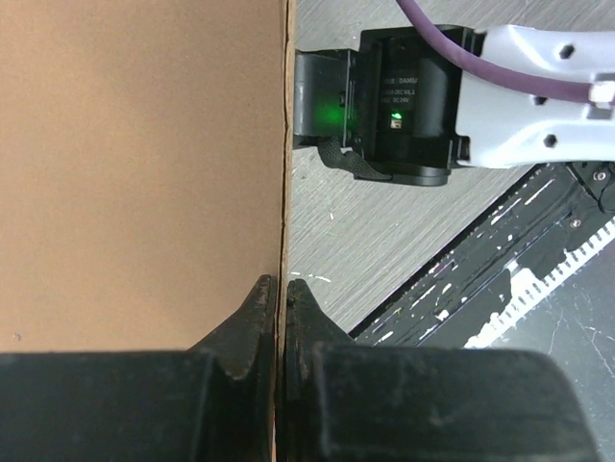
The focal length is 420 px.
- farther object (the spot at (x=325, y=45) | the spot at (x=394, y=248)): the spot at (x=394, y=248)
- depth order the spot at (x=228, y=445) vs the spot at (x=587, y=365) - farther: the spot at (x=587, y=365)
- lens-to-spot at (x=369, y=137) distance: 0.247 m
